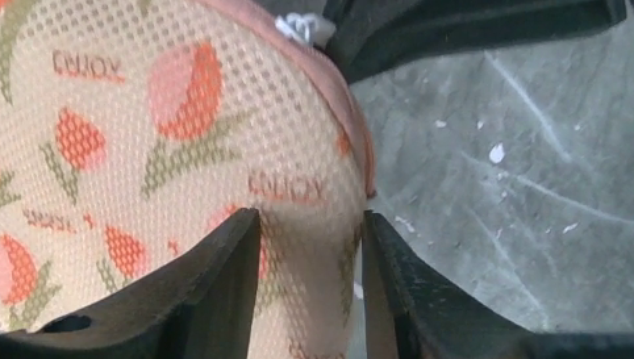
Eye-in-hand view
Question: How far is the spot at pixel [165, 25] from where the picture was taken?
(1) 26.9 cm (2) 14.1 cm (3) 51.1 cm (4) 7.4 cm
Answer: (2)

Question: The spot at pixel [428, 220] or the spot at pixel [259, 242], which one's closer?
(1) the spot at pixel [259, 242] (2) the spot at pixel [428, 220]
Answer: (1)

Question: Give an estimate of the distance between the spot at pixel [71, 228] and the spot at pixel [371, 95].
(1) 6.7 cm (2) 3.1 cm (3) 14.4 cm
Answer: (3)

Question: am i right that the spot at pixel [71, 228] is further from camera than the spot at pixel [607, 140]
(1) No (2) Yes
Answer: (1)

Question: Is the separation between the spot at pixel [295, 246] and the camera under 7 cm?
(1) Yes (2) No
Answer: (2)

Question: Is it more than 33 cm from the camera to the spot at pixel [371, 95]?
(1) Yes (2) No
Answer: (2)

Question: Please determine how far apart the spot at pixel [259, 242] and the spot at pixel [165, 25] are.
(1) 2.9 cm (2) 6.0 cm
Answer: (2)

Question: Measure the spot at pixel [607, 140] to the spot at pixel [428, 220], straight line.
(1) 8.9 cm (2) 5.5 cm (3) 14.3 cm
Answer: (1)

